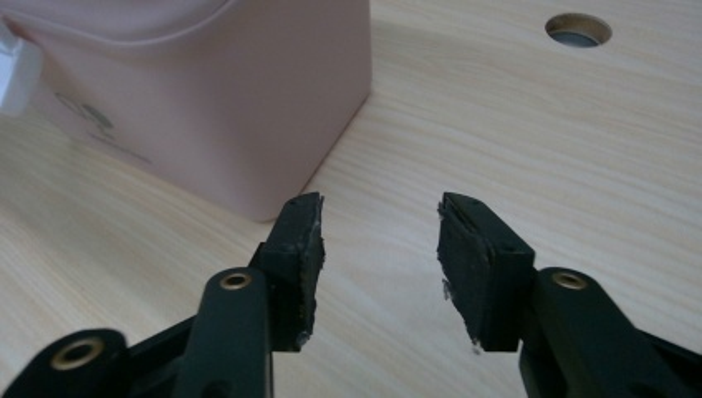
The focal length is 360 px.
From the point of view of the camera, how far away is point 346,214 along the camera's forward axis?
219 mm

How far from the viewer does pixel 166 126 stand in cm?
16.6

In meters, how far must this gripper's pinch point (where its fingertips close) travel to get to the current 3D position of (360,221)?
0.103

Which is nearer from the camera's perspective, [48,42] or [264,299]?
[264,299]

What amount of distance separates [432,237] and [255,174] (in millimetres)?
104

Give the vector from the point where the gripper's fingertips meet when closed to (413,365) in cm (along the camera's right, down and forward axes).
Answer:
(2.1, 7.3, 5.8)

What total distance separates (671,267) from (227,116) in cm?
23.1

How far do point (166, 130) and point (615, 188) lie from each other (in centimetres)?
24.9

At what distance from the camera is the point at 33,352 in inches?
7.52

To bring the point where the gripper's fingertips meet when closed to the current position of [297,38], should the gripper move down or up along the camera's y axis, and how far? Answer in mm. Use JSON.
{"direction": "up", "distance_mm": 84}

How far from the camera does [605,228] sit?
19.8 centimetres

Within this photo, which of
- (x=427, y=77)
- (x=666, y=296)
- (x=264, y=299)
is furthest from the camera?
(x=427, y=77)

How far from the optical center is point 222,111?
15.4 cm

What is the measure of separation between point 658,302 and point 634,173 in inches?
3.18

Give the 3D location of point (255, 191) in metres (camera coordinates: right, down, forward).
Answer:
(-0.051, -0.004, 0.195)

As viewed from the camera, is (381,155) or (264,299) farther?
(381,155)

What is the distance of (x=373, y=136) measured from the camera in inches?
9.90

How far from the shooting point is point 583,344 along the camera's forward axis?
2.12 inches

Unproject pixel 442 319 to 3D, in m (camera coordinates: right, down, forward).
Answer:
(0.047, 0.061, 0.181)

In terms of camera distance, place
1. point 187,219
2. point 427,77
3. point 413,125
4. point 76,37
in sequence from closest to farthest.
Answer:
point 76,37, point 187,219, point 413,125, point 427,77

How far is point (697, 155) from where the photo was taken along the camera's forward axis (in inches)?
8.60

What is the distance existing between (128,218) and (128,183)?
3.1 cm

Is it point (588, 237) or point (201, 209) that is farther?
point (201, 209)

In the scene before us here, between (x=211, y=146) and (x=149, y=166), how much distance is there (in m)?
0.094

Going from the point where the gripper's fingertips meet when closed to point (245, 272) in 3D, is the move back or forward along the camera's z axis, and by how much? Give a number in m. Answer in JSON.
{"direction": "back", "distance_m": 0.041}

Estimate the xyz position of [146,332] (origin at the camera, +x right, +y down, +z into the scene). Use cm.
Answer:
(-10.9, 7.1, 19.1)

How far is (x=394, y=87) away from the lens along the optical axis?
27.8 cm
